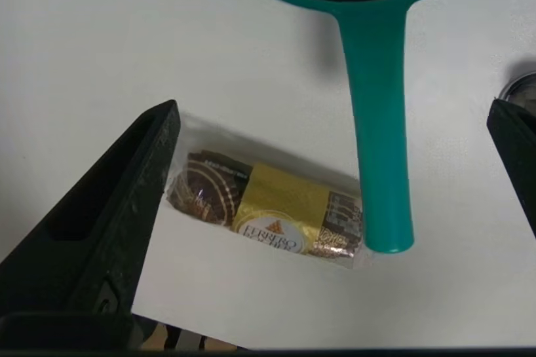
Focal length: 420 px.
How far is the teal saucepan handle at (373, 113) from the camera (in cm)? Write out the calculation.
Real size: about 8.2 cm
Edge pixels: (371, 9), (377, 251)
Size in pixels = sqrt((377 - 371)^2 + (251 - 9)^2) = 242 px
Distance = focal length * real size / size in pixels = 420 * 8.2 / 242 = 14.2 cm
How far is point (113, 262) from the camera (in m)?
0.078
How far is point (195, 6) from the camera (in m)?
0.197
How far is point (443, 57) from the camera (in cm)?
20.1
